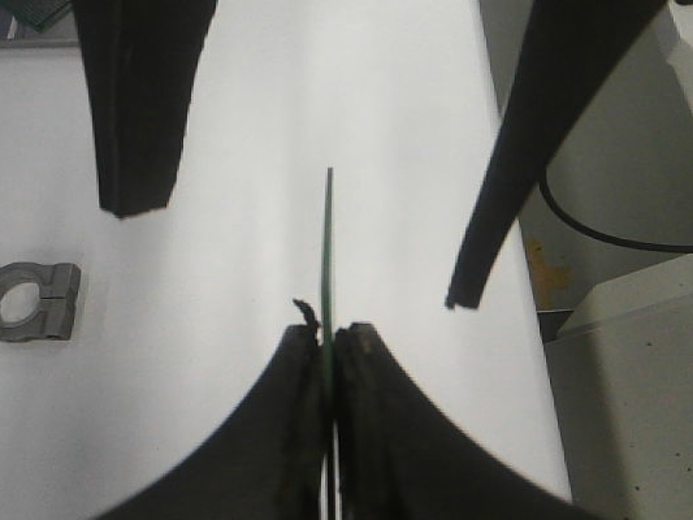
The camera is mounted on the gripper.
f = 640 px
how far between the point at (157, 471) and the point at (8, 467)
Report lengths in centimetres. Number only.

6.9

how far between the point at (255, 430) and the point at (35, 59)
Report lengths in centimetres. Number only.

38.1

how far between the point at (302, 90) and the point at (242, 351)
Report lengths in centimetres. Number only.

16.2

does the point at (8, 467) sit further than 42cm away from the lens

no

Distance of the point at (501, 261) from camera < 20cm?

no

